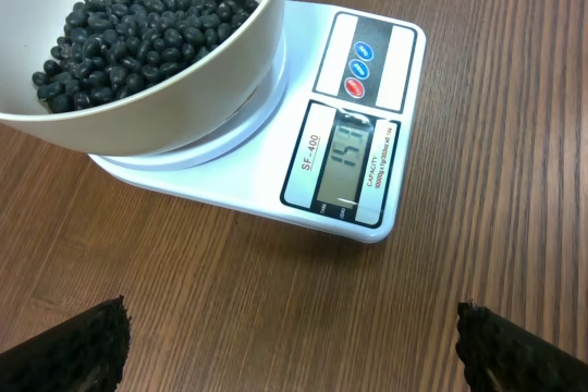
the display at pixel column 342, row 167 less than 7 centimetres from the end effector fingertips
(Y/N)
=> N.
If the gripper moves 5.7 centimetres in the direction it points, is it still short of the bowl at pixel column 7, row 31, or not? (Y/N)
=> Y.
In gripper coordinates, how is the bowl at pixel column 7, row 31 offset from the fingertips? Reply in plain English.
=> Measured from the fingertips in the gripper's frame, the bowl at pixel column 7, row 31 lies 16.0 centimetres left, 7.0 centimetres up and 13.9 centimetres forward.
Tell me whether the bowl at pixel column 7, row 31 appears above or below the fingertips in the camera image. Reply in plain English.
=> In the camera image, the bowl at pixel column 7, row 31 is above the fingertips.
